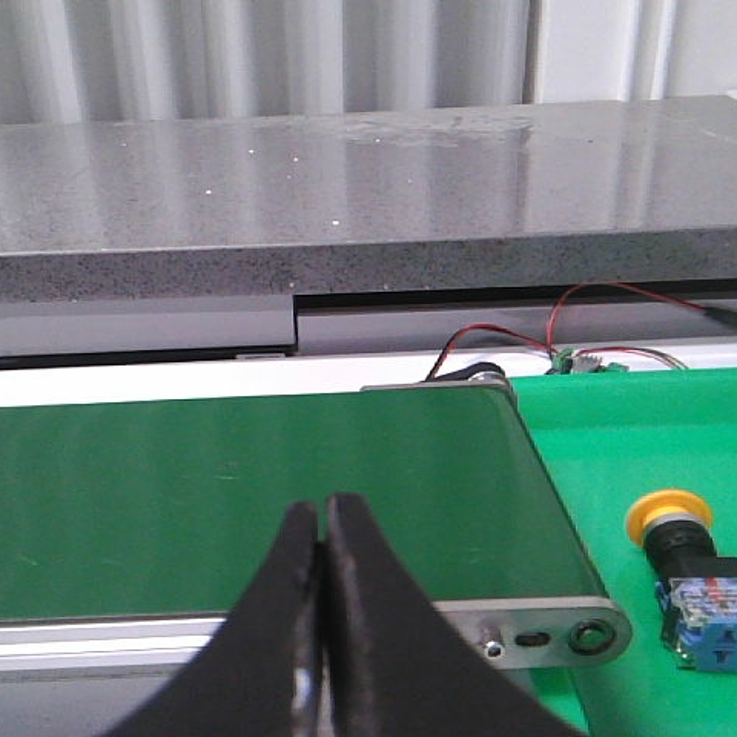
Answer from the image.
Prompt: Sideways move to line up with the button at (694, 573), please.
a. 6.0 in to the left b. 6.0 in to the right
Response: b

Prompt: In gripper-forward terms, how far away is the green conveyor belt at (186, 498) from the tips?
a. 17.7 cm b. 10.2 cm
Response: a

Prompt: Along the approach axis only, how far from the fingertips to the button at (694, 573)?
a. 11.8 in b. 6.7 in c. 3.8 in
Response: b

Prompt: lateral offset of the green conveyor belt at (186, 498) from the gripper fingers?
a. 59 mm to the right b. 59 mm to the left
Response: b

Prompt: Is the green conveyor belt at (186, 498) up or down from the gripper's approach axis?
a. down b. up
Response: a

